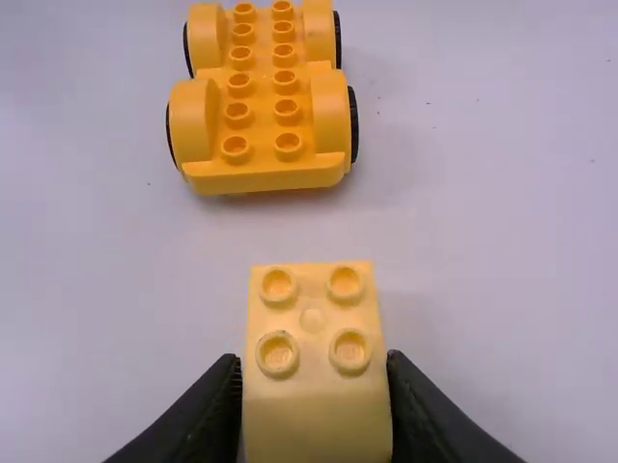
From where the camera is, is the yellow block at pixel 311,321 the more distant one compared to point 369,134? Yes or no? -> no
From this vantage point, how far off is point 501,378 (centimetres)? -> about 10.1 cm
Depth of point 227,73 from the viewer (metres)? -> about 0.140 m
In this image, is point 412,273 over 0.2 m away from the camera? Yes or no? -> no
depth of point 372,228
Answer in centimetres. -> about 12.7 cm
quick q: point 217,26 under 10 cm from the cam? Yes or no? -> no
